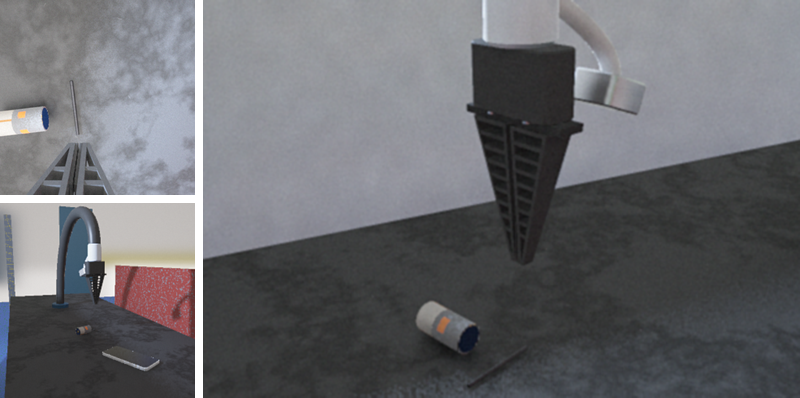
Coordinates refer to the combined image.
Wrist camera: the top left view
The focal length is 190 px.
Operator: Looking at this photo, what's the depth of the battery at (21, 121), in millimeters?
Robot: 188 millimeters.
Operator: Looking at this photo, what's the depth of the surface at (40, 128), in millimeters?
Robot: 191 millimeters.
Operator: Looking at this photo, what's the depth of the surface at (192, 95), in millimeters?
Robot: 210 millimeters.
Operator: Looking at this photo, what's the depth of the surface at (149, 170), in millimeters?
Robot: 245 millimeters.
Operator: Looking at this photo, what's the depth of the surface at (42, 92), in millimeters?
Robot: 204 millimeters.
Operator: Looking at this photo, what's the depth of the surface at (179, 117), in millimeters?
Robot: 219 millimeters.
